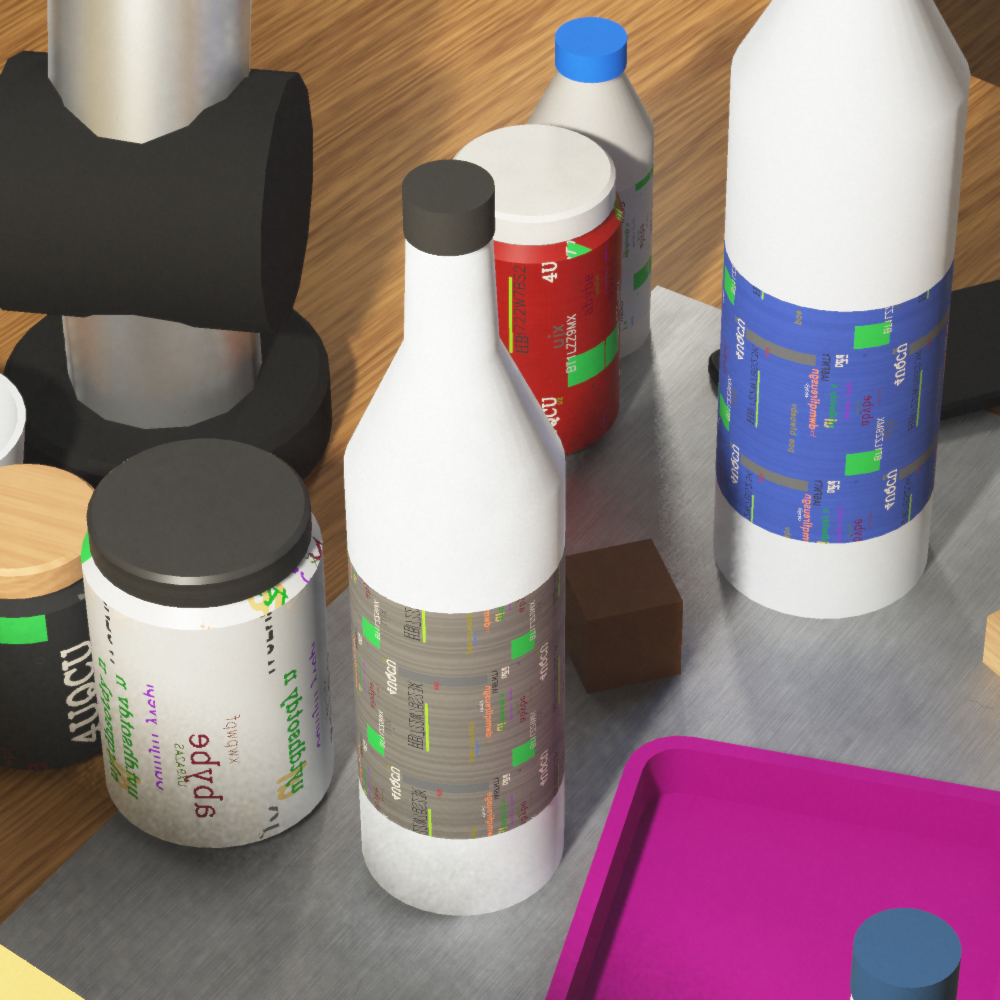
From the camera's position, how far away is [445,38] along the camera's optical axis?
1.779 meters

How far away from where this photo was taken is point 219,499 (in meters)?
1.304

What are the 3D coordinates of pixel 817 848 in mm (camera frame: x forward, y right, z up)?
(1354, 118, -130)

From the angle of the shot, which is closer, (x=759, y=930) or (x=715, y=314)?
(x=759, y=930)

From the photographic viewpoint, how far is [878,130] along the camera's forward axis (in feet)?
4.278

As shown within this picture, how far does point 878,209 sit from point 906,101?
4.3 centimetres

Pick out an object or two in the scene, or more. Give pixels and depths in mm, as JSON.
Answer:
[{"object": "jar", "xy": [209, 642], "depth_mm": 1286}, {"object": "block", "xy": [622, 616], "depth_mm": 1402}]

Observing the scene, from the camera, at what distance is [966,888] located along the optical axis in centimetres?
133.8

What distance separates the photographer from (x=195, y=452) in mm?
1325

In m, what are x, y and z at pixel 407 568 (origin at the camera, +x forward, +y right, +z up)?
(1.228, -0.031, -0.023)

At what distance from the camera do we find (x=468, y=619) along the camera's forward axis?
1.239 metres

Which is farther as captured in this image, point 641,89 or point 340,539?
point 641,89

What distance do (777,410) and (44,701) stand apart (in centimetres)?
30.0

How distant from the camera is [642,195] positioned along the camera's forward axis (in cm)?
153.7

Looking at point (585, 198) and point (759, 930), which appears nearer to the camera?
point (759, 930)

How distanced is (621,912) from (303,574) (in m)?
0.172

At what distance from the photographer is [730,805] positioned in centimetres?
137.2

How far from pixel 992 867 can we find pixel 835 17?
1.046ft
